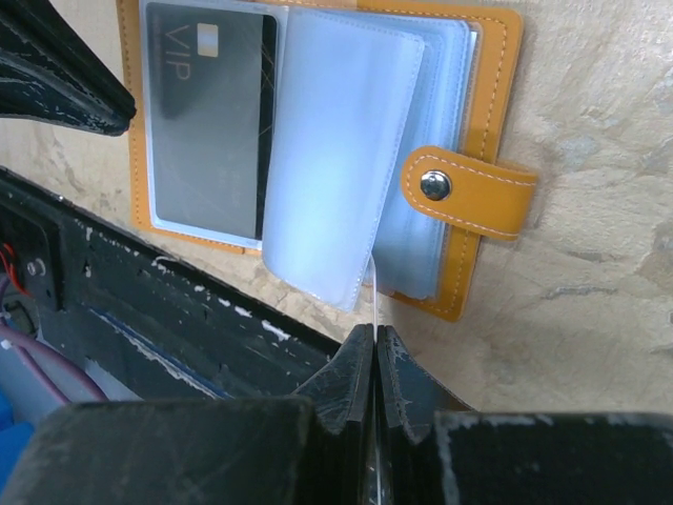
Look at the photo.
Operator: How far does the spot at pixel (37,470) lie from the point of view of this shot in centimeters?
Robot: Approximately 3 cm.
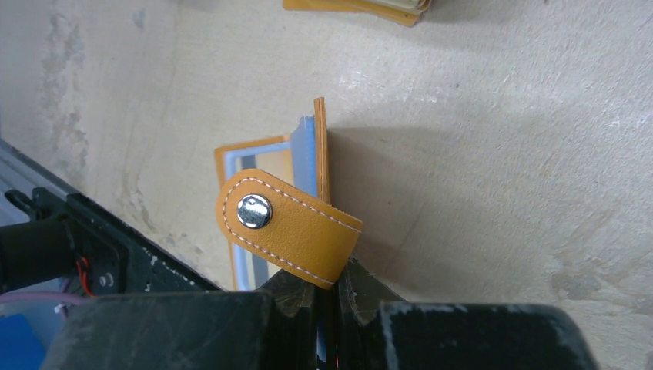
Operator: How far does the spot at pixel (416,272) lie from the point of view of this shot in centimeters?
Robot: Approximately 17 cm.
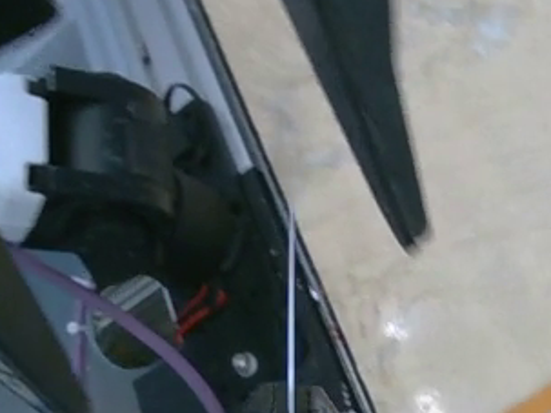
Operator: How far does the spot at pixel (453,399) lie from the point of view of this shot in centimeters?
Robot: Approximately 38 cm.
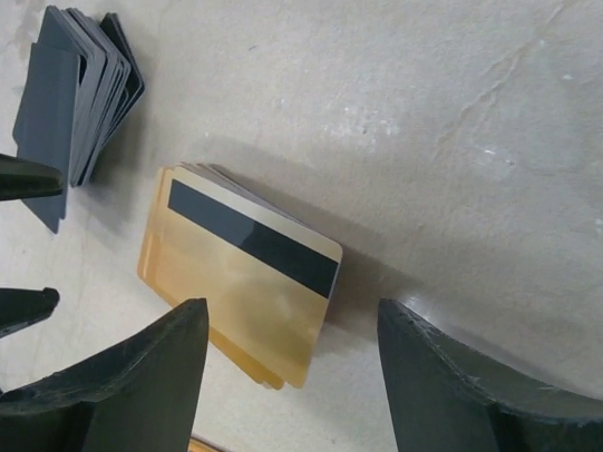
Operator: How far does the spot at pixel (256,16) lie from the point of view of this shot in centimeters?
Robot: Approximately 20 cm.
